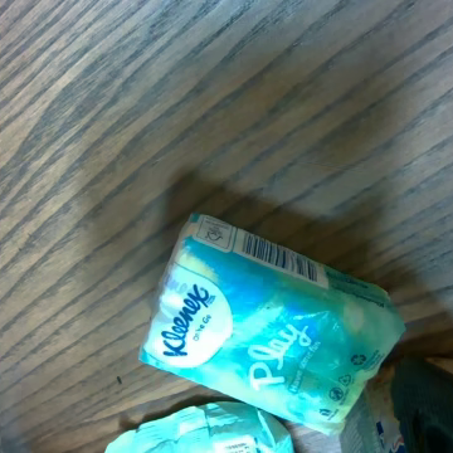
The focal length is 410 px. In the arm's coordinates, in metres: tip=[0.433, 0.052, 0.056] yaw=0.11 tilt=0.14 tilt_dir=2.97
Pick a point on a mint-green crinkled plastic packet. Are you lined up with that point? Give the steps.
Mint-green crinkled plastic packet: pixel (276, 331)
Spot straight below the gripper: (213, 295)
Gap right in the picture ≈ 0.020 m
Gap up in the picture ≈ -0.011 m
Picture right, in the arm's axes = (cos(yaw), sin(yaw)) = (cos(0.11), sin(0.11)) = (0.994, 0.110)
Picture up, in the arm's axes = (-sin(yaw), cos(yaw)) = (-0.110, 0.994)
Move = gap right × picture right + gap up × picture up = 0.020 × (0.994, 0.110) + (-0.011) × (-0.110, 0.994) = (0.021, -0.009) m
Target = tip + move = (0.433, 0.052) + (0.021, -0.009) = (0.454, 0.043) m
Length of the move = √(0.021² + (-0.009)²) = 0.023 m
Lined up (within 0.02 m)? 0.023 ≥ 0.02, so no
